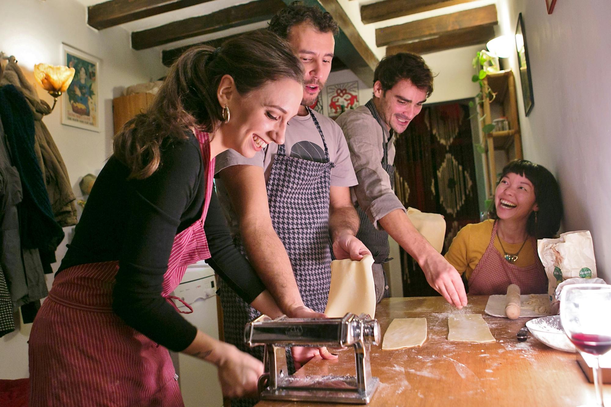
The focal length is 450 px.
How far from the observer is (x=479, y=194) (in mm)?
4715

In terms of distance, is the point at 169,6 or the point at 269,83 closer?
the point at 269,83

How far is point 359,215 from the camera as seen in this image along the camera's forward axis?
85.8 inches

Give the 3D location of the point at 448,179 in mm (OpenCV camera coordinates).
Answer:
(1538, -258, 4863)

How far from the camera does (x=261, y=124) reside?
3.38ft

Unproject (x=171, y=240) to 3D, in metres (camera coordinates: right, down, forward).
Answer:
(-0.24, 0.07, 0.81)

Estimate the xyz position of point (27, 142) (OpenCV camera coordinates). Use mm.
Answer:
(-1606, -353, 2611)

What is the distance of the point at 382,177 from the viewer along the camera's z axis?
1.74 m

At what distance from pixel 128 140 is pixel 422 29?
3.98 meters

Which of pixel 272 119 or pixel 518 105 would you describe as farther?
pixel 518 105

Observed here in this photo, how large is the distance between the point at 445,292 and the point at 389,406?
0.51 metres

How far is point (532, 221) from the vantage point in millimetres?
2258

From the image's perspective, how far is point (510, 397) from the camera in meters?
0.82

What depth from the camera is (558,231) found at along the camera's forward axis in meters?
2.18

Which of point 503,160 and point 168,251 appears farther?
point 503,160

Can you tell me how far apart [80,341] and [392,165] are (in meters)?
1.69

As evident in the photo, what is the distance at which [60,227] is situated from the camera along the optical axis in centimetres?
271

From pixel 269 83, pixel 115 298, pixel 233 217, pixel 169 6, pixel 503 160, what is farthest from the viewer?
pixel 503 160

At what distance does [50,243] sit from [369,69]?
3032mm

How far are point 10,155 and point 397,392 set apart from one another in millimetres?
2558

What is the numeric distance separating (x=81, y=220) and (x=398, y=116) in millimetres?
1609

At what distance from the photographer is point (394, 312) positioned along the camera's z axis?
66.9 inches

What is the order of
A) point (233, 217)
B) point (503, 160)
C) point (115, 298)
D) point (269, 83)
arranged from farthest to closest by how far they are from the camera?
point (503, 160) > point (233, 217) > point (269, 83) > point (115, 298)
